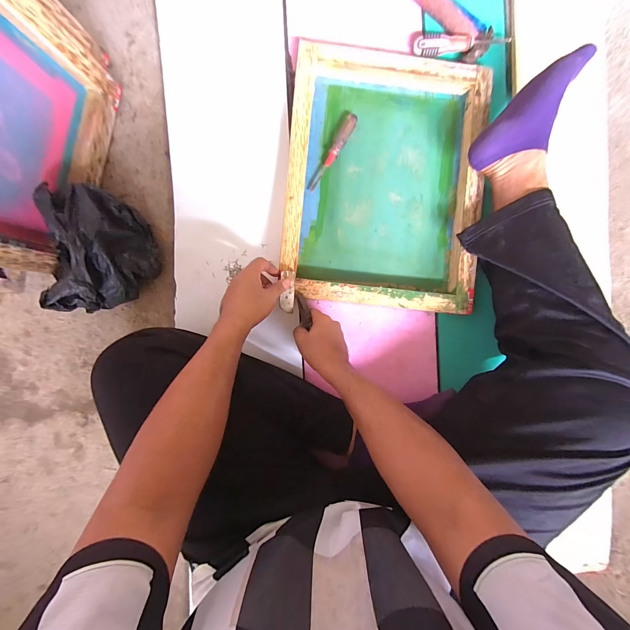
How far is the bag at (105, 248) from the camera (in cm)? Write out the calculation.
Edge pixels: (90, 185), (90, 313)
Real size ≈ 22.0 cm
Apparent size = 313 - 185 = 128 px
Focal length ≈ 290 px
Distance = focal length * real size / apparent size = 290 * 22.0 / 128 = 49.8 cm
